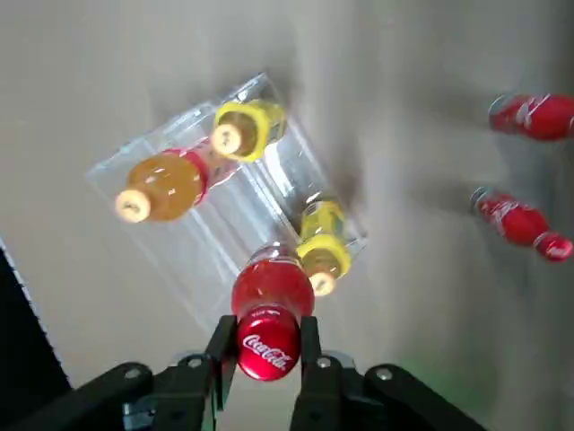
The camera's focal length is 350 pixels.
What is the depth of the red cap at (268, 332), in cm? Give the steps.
Physical span ≈ 3.0 cm
Opposite edges: (268, 304), (268, 381)
Span in the image = 381 − 304 = 77 px
Depth = focal length × physical span / span in the image = 350 × 3.0 / 77 = 13.6 cm
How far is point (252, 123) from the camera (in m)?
0.366
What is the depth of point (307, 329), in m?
0.133
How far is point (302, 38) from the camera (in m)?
0.493
